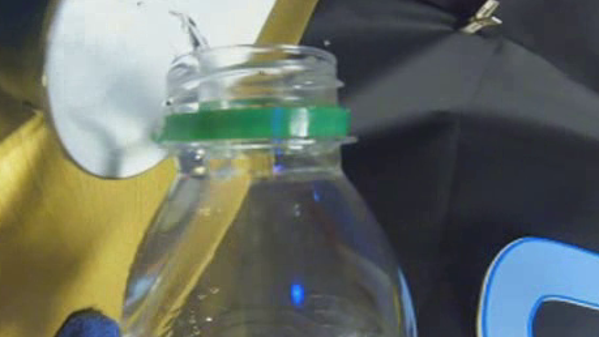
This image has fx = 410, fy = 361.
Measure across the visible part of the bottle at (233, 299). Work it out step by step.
Real size ≈ 5.9 cm
Opposite edges: (124, 299), (409, 299)
Apparent size = 409 − 124 = 285 px
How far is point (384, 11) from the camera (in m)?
0.510
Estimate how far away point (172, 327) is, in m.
0.076
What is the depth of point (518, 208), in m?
0.435
